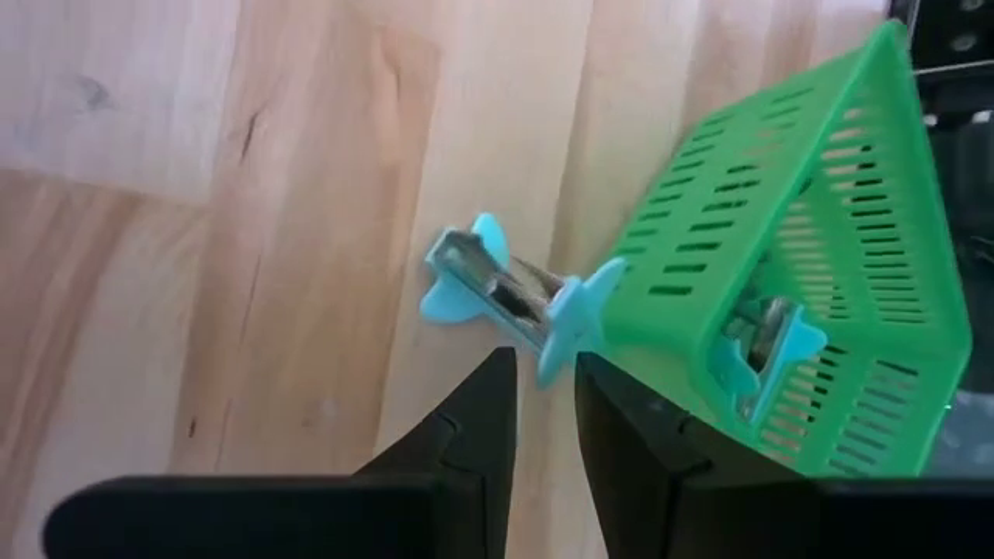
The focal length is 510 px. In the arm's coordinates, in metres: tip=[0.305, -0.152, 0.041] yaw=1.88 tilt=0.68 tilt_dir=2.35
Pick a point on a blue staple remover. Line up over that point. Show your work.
Blue staple remover: at (505, 300)
Where the gripper would land: (470, 350)
Error right in the picture: about 0.002 m
Error up in the picture: about 0.014 m
Picture right, in the arm's axes = (cos(yaw), sin(yaw)) = (cos(1.88), sin(1.88)) = (-0.304, 0.953)
Picture up, in the arm's axes = (-sin(yaw), cos(yaw)) = (-0.953, -0.304)
Move = error right * picture right + error up * picture up = 0.002 * (-0.304, 0.953) + 0.014 * (-0.953, -0.304) = (-0.014, -0.002) m
New position = tip + move = (0.305, -0.152) + (-0.014, -0.002) = (0.291, -0.154) m
Distance to move = sqrt((-0.014)^2 + (-0.002)^2) = 0.014 m
Lined up to begin with (within 0.02 m)? 0.014 < 0.02, so yes
